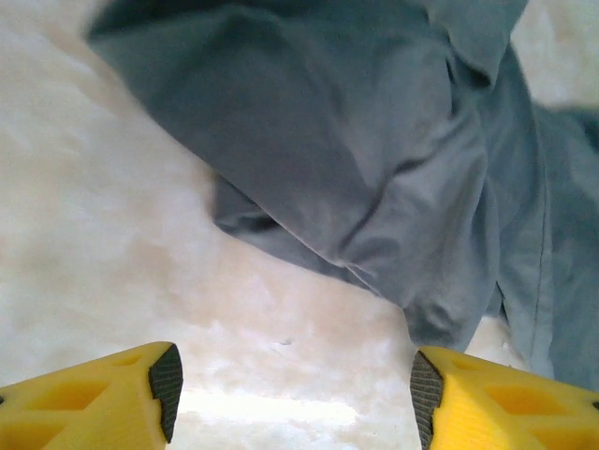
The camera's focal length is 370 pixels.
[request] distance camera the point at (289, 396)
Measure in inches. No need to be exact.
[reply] It's roughly 9 in from the lens.
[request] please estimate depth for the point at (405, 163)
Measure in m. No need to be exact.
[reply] I'd estimate 0.22 m.
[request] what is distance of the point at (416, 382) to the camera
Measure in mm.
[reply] It's roughly 92 mm from the lens.
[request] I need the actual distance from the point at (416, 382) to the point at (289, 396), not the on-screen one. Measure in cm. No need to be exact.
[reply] Looks like 15 cm.
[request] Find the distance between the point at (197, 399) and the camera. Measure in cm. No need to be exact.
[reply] Depth: 21 cm.
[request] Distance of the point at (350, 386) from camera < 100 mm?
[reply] No.
